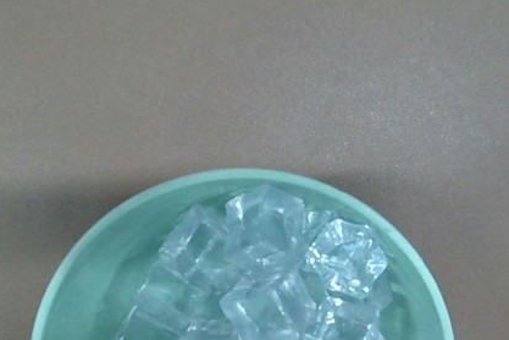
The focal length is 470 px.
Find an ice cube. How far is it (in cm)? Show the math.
Position in the image: (346, 255)
Opposite edges: (317, 237), (377, 277)
Size in pixels = √((377 - 317)² + (277 - 237)²) = 72 px
Actual size ≈ 2.5 cm
Depth = focal length · actual size / size in pixels = 470 · 2.5 / 72 = 16.3 cm
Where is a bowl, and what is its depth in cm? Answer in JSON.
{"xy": [88, 297], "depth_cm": 15.5}
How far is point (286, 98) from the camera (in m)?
0.189
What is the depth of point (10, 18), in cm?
17.9
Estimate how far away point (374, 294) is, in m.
0.163
